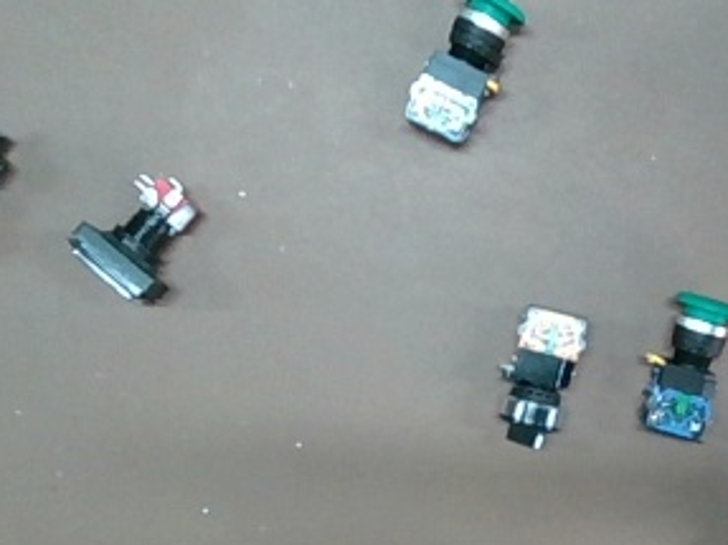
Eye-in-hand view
The 3D distance between pixel (376,160) and pixel (270,515) comes to 21.2 cm.
In this image, the depth of pixel (270,515) is roughly 56.7 cm.
The scene depth at pixel (31,262) is 58.3 cm.
